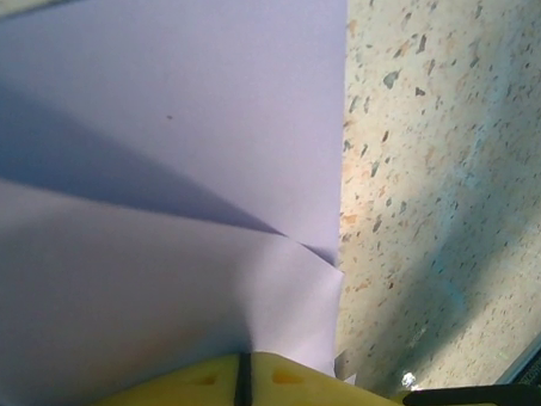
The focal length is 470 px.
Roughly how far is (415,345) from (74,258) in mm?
137

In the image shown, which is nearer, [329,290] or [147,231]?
[147,231]

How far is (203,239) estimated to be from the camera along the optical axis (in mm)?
72

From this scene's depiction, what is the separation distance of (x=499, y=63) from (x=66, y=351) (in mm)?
114

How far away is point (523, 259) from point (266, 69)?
0.647ft

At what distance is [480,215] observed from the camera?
154 mm

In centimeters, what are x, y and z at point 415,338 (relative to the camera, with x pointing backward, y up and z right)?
(-16.1, -4.6, 4.9)

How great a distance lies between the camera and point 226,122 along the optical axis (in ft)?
0.216

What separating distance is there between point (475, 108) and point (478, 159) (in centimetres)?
2.0

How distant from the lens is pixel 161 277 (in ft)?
0.226

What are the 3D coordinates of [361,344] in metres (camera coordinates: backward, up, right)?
(-0.131, -0.039, 0.025)

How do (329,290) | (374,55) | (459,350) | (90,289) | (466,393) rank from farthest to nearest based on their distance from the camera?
(459,350), (466,393), (329,290), (374,55), (90,289)

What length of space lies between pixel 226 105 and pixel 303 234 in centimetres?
3.4

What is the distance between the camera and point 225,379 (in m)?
0.076

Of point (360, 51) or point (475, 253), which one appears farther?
point (475, 253)

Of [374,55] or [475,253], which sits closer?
[374,55]

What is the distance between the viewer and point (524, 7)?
114mm

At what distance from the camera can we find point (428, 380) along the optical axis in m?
0.195

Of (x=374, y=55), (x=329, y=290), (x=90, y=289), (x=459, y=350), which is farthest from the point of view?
(x=459, y=350)

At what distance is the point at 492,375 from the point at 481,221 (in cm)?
18.0

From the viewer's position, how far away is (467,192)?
138 millimetres

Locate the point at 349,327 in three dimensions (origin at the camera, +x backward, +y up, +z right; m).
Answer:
(-0.121, -0.032, 0.020)

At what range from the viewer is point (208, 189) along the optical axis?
2.71 inches
